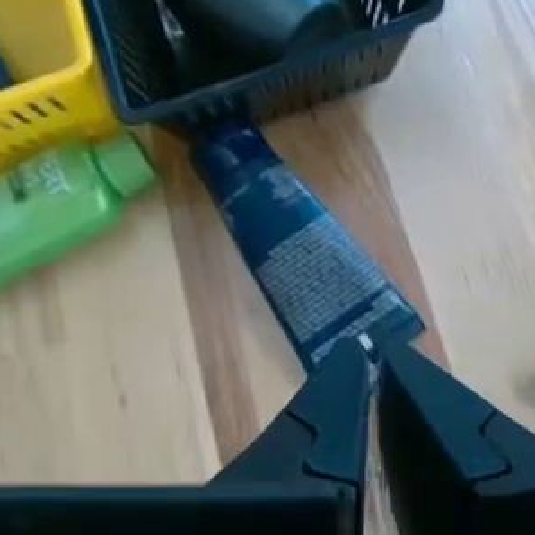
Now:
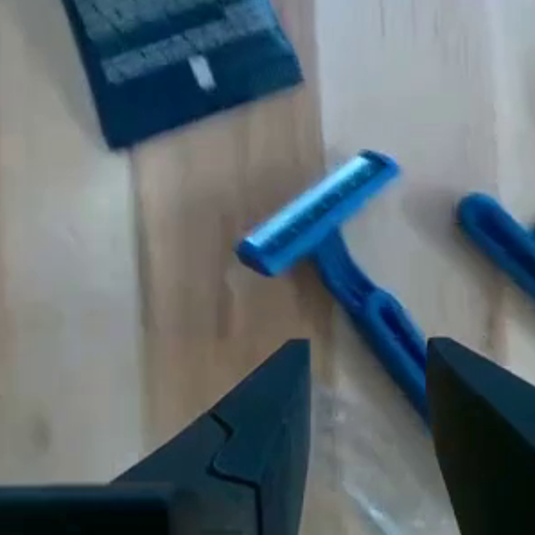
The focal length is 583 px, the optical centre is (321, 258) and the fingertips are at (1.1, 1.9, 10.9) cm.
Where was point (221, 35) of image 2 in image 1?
[372, 317]
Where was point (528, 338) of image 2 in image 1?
out of view
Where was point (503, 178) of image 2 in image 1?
out of view
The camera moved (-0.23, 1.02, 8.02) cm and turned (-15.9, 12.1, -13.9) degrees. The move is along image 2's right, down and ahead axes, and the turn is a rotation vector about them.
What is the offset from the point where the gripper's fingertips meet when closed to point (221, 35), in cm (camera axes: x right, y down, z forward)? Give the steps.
Same point in image 1: (372, 317)
Lens distortion: small
Corrected for the turn = (372, 317) rotated by (15.9, -12.1, 13.9) degrees = (253, 150)
Parallax in y = 150 − 35 = 115 px
Pixels from centre = 150 − 258 = -108 px
Depth = (focal length × move down − pixels from centre × move ahead) / parallax = (583 × 1.02 − (-108) × 8.02) / 115 = (594.66 − (-866.16)) / 115 = 1460.82 / 115 = 12.7 cm
Right of the camera = (x − centre x) × depth / focal length = (221 − 321) × 12.7 / 583 = -2.2 cm
Down from the camera = (y − centre y) × depth / focal length = (35 − 258) × 12.7 / 583 = -4.9 cm
Offset = (right, down, depth) − fingertips = (-2.2, -4.9, 12.7) − (1.1, 1.9, 10.9) = (-3.3, -6.8, 1.8) cm
If I closed now, would that point be between the fingertips? no
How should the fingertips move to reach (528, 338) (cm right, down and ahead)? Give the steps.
Same point in image 1: out of view, so can't triangulate
Estimated depth ≈ 14.5 cm
Right of the camera = (x − centre x) × depth / focal length = (528 − 321) × 14.5 / 583 = 5.1 cm
Down from the camera = (y − centre y) × depth / focal length = (338 − 258) × 14.5 / 583 = 2.0 cm
Offset = (right, down, depth) − fingertips = (5.1, 2.0, 14.5) − (1.1, 1.9, 10.9) = (4.0, 0.1, 3.6) cm
If I closed now, would that point be between the fingertips? no
